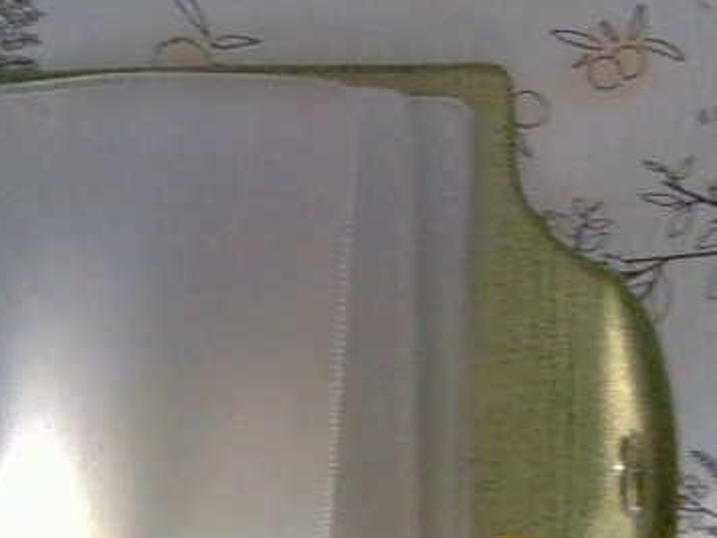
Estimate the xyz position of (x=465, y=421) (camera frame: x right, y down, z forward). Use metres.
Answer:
(0.016, 0.022, 0.117)

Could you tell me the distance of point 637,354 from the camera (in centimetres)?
12.3

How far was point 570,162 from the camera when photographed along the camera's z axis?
4.78 inches

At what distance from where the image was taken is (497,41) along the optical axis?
0.392 feet

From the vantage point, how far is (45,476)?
10.6 cm

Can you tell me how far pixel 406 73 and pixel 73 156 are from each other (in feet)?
0.162

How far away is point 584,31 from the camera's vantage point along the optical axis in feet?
0.395

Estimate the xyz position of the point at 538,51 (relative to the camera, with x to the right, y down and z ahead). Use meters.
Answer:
(0.027, -0.032, 0.120)

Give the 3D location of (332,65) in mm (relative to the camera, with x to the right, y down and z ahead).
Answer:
(-4, -30, 118)

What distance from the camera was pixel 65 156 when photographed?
10.5 cm

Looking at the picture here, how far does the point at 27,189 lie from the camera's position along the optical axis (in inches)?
4.12

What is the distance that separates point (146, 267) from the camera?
10.6cm

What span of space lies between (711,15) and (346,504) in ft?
0.295

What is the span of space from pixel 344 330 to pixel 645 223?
0.163ft

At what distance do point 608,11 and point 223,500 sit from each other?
0.091m

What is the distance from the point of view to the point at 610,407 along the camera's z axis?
0.403 feet

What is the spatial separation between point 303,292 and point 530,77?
0.047m

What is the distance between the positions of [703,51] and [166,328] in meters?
0.089
